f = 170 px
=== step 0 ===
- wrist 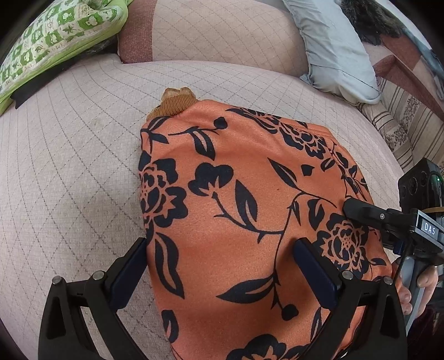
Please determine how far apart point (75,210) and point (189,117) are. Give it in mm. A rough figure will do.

Somewhere around 149 millimetres.

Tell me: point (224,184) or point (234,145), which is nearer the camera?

Point (224,184) is the nearer one.

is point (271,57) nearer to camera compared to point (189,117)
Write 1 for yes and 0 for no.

0

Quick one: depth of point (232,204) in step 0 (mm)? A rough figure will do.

Approximately 110 millimetres.

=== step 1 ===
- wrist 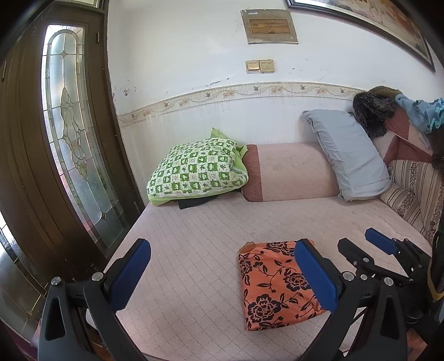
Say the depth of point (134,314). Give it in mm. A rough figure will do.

Estimated at 351 millimetres.

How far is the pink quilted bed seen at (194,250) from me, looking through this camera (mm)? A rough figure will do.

Its depth is about 589 millimetres.

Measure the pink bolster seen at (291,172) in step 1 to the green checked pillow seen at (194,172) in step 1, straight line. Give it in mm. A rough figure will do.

Just about 471 millimetres.

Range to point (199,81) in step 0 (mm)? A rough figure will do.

Looks like 260 millimetres.

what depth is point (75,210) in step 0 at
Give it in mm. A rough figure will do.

Depth: 121 millimetres.

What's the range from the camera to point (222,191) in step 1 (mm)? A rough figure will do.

Approximately 784 millimetres.

